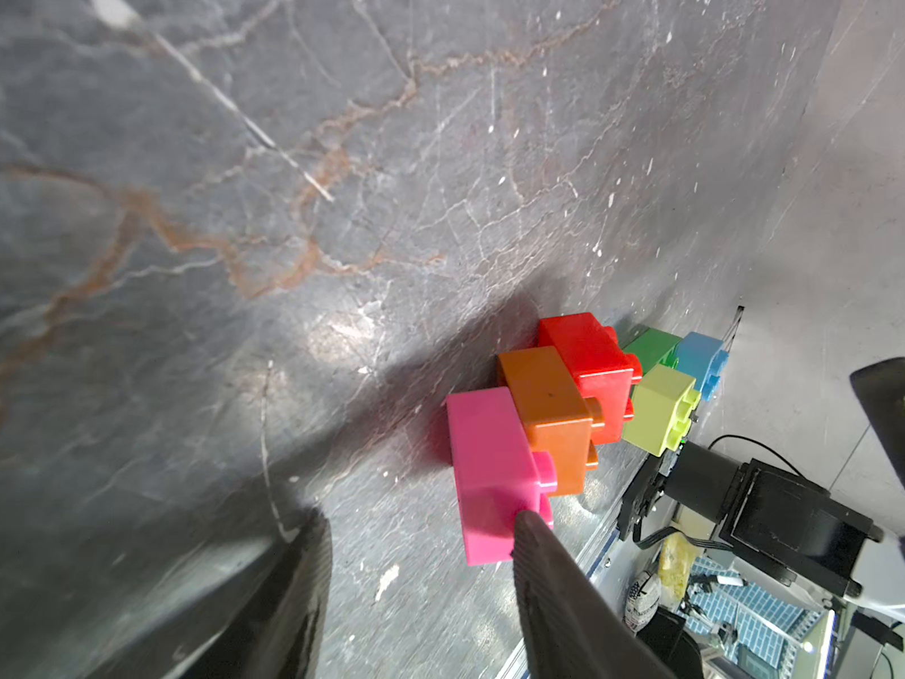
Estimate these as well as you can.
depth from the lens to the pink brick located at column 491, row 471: 90 millimeters
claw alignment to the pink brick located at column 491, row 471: Right 17 millimeters and up 18 millimeters
